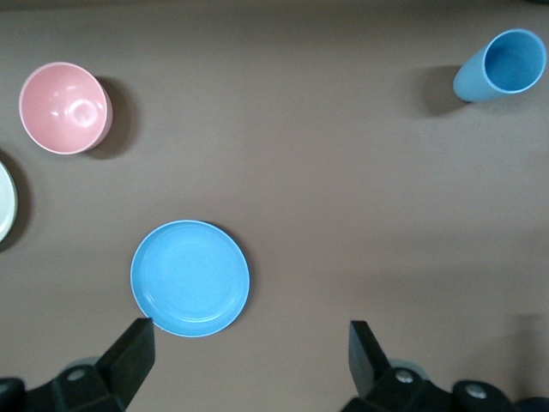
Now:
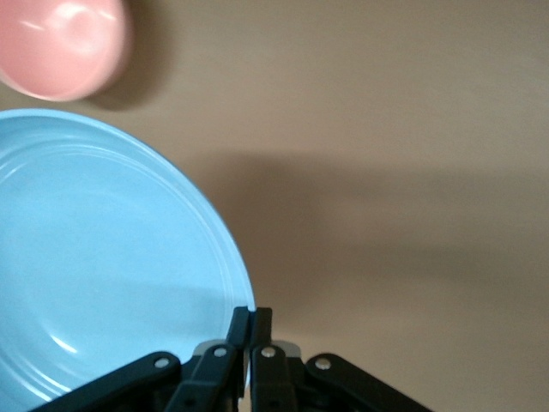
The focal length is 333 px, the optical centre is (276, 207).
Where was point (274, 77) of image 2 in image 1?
[201, 129]
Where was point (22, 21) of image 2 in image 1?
[49, 112]
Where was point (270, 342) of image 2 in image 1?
on the gripper
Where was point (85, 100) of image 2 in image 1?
[86, 154]
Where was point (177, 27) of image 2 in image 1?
[141, 106]
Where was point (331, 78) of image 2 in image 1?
[234, 126]
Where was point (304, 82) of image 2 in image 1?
[219, 130]
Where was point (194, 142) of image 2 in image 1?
[155, 173]
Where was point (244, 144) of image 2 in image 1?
[186, 171]
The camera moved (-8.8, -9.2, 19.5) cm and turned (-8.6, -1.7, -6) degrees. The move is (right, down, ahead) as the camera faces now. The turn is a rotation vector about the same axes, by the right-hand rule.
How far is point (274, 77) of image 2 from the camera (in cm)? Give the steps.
Same point in image 1: (201, 129)
Lens distortion: small
Without the rotation = (201, 129) rotated by (8.6, 1.7, 6) degrees = (219, 67)
Disparity in x = 219 - 274 = -55 px
Pixels from centre = 219 - 276 = -57 px
Depth = (focal length * move right - pixels from centre * move ahead) / disparity = (333 * (-8.8) - (-57) * 19.5) / (-55) = (-2930.4 - (-1111.5)) / (-55) = -1818.9 / (-55) = 33.1 cm
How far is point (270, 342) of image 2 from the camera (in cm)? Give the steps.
Same point in image 1: it moves with the camera, so can't triangulate
Estimated depth ≈ 12.7 cm
